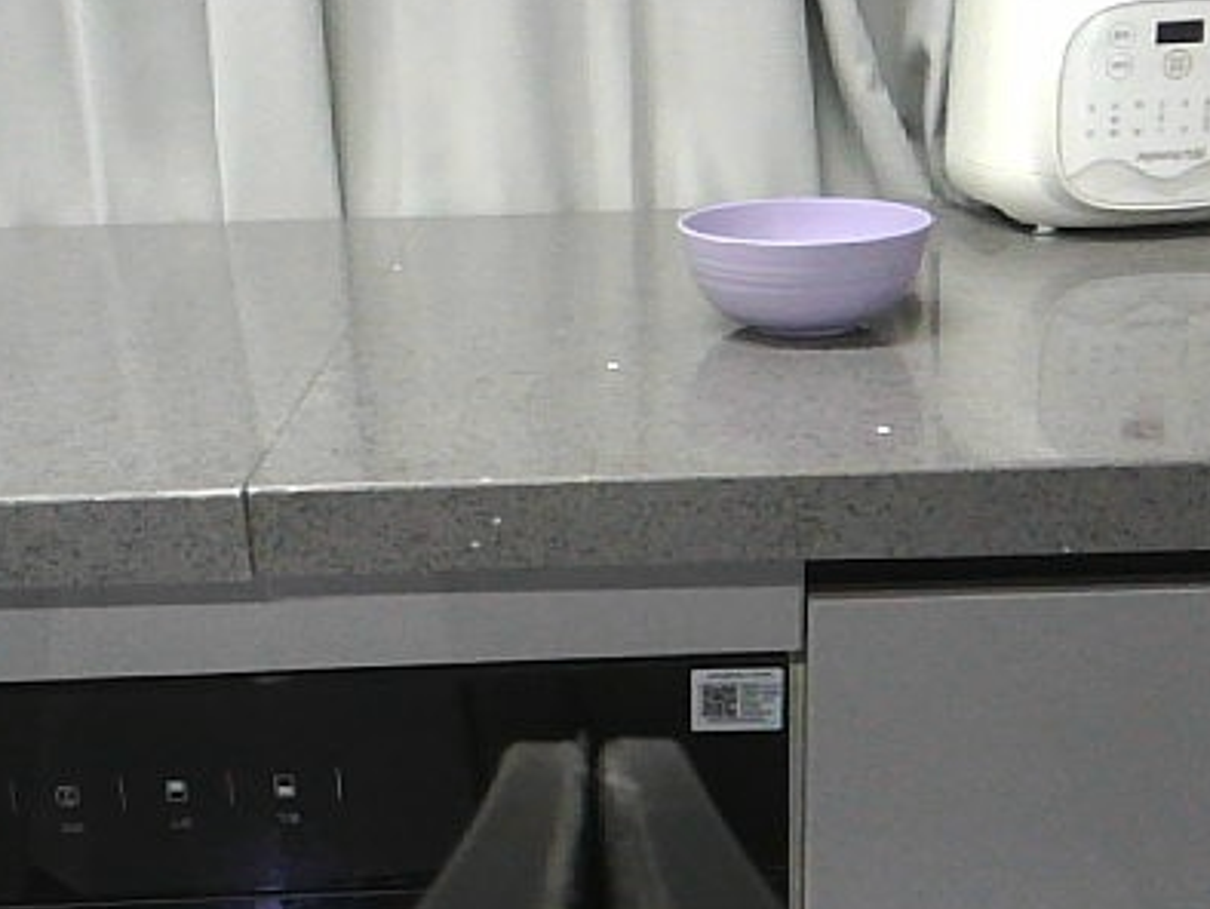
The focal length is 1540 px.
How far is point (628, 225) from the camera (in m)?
1.163
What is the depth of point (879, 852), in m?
0.693
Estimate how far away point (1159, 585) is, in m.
0.647
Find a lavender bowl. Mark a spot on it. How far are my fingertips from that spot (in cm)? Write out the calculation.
Where the fingertips would meet: pixel (598, 860), depth ≈ 12.0 cm
Lavender bowl: pixel (800, 268), depth ≈ 76.5 cm
Forward = object depth - fingertip depth = 76.5 - 12.0 = 64.5 cm
Right of the fingertips ≈ 10.0 cm
Down from the fingertips ≈ -13.3 cm
Straight-line distance = √(forward² + right² + down²) = √(64.5² + 10.0² + (-13.3)²) = 66.6 cm
